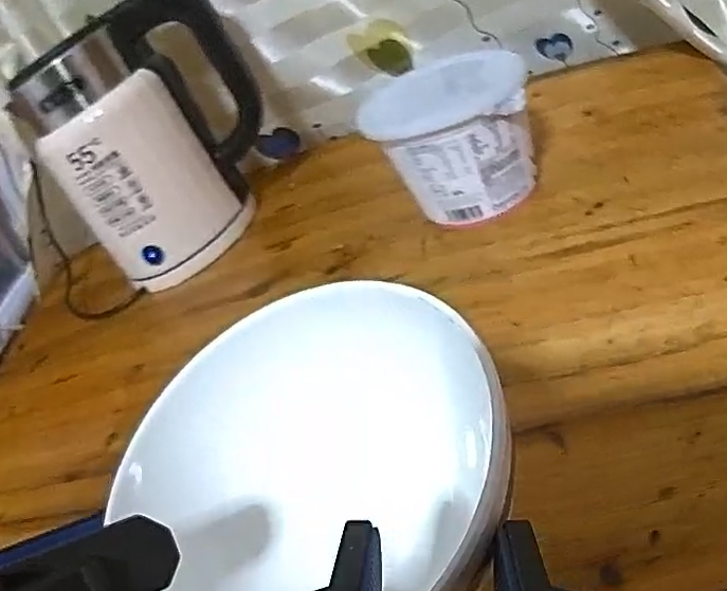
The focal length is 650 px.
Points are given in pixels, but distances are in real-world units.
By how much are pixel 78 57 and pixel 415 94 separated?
0.923ft

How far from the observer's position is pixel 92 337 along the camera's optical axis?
0.58 meters

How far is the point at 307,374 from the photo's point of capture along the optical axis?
0.596ft

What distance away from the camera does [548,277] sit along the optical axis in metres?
0.36

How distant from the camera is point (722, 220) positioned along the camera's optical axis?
0.34 meters

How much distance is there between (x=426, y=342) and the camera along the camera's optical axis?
0.16 m

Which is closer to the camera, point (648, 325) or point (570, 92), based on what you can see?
point (648, 325)

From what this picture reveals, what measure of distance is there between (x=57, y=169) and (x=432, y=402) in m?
0.47

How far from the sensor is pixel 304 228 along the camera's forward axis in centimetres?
54.2

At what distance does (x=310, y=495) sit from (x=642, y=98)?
44.4cm

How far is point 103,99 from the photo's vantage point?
488 millimetres

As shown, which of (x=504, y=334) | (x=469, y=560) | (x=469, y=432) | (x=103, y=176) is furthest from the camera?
(x=103, y=176)

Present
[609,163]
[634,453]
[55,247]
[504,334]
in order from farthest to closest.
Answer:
[55,247] > [609,163] > [504,334] > [634,453]

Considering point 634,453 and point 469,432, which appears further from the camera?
point 634,453

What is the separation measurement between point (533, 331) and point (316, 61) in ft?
1.31

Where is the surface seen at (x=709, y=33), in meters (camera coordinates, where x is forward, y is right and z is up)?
(0.467, 0.286, 0.234)

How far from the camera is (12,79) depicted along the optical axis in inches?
18.81

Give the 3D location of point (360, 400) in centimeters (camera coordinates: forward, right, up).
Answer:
(17.4, -0.1, -2.8)

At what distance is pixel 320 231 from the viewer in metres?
0.53

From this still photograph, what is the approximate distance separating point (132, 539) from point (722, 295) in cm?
29.2

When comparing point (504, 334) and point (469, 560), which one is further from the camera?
point (504, 334)

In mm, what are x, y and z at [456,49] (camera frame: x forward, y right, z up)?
(633, 91, 256)

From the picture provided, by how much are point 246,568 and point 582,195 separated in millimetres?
336
